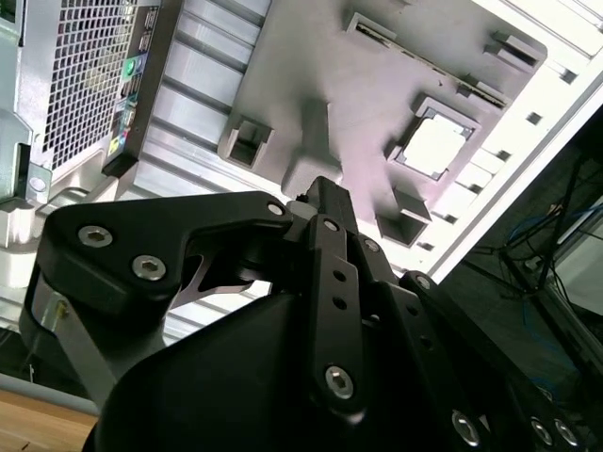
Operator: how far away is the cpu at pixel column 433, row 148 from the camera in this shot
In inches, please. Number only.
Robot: 12.9
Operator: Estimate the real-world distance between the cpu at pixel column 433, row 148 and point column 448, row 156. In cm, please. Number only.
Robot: 1.6
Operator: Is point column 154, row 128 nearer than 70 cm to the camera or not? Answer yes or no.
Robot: yes
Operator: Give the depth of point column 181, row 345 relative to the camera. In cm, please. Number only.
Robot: 6.8
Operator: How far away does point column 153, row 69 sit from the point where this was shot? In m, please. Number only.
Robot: 0.305
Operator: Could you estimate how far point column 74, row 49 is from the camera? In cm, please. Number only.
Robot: 19.8
